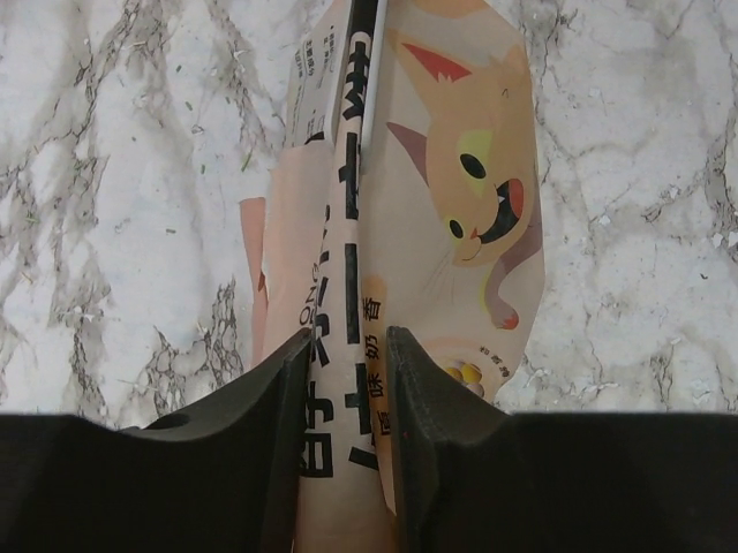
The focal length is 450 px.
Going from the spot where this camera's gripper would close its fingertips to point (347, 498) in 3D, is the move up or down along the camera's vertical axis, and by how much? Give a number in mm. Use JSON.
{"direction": "down", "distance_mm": 31}

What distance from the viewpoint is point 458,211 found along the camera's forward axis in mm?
162

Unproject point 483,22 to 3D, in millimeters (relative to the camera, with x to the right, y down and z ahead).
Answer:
(44, -104, 179)

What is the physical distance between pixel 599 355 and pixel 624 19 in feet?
0.710

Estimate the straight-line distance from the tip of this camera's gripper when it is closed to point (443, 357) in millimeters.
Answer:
31

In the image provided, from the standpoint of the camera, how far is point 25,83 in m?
0.306

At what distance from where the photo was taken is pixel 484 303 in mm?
169

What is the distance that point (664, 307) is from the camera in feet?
0.883

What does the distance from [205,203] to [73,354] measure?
0.128 meters

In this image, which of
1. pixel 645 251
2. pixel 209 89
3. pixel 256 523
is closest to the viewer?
pixel 256 523

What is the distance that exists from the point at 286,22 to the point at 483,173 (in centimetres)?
21.2

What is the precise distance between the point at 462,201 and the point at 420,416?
103 millimetres

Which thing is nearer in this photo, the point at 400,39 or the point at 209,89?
the point at 400,39

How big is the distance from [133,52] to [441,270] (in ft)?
0.926

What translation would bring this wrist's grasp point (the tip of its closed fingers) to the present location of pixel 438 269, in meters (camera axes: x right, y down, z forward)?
(0.030, -0.023, 0.006)

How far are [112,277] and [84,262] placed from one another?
22 mm

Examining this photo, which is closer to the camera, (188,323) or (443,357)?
(443,357)

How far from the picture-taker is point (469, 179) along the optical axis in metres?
0.165

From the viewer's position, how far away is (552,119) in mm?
284

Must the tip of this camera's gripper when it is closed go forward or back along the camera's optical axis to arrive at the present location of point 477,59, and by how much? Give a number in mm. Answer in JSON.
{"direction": "forward", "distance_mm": 23}

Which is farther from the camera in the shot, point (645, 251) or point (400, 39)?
point (645, 251)

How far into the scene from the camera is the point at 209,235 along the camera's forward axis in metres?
0.288

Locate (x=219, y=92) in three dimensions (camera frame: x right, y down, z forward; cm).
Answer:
(-10.2, -12.6, 29.7)

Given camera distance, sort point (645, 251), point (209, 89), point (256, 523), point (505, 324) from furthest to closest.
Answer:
point (209, 89), point (645, 251), point (505, 324), point (256, 523)

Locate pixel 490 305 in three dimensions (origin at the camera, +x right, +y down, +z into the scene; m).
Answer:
(0.044, 0.009, 0.171)

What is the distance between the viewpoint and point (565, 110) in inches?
11.19

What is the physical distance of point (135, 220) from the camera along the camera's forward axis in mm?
292
